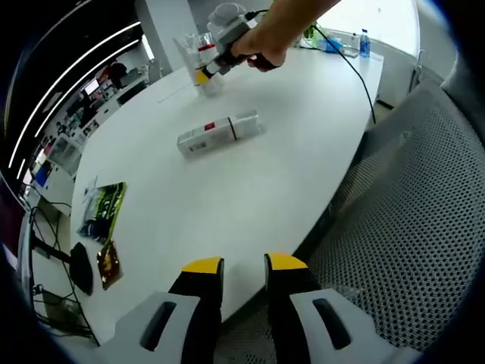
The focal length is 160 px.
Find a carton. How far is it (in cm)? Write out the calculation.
Position in the image: (220, 133)
Edges: (214, 120), (222, 145)
Size in the image = √((222 − 214)² + (145 − 120)²) = 26 px
Actual size ≈ 3.7 cm
Depth = focal length × actual size ÷ size in the image = 160 × 3.7 ÷ 26 = 22.8 cm
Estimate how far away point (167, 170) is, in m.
0.219
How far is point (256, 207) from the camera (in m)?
0.158
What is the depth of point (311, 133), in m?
0.204
